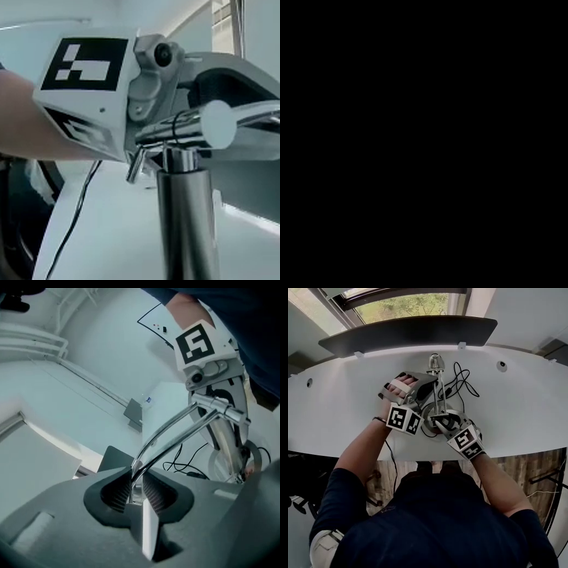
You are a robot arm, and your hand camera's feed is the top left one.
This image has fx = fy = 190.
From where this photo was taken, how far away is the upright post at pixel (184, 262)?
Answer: about 69 mm
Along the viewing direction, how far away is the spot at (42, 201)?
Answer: about 1574 mm
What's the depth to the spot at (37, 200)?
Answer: about 1564 mm
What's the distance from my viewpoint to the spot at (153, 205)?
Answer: about 734 mm
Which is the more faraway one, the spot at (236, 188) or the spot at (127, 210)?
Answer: the spot at (127, 210)
